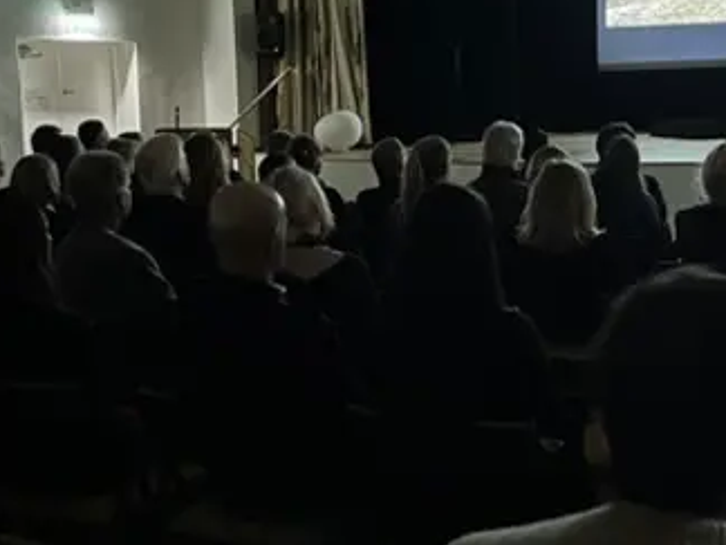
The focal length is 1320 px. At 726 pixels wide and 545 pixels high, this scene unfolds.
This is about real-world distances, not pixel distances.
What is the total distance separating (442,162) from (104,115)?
815cm

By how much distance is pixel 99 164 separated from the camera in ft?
14.1

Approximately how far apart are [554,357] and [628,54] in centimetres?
865

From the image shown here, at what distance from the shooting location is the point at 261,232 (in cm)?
323

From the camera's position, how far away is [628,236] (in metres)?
5.62

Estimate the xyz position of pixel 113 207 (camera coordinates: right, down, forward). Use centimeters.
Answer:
(-79, -21, 431)

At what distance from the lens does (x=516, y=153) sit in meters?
6.09

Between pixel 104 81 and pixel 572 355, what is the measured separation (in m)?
9.96

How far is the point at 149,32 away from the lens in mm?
13223

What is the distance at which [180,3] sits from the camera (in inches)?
528

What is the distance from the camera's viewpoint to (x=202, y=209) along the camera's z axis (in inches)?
212

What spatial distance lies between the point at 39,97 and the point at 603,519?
1188 cm

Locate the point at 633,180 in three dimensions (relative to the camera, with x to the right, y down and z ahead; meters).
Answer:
(1.19, -0.41, 5.76)

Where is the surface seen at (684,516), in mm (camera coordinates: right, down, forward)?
(316, 240, 1280)

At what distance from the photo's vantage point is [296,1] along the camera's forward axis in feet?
43.9

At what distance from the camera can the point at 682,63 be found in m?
11.5
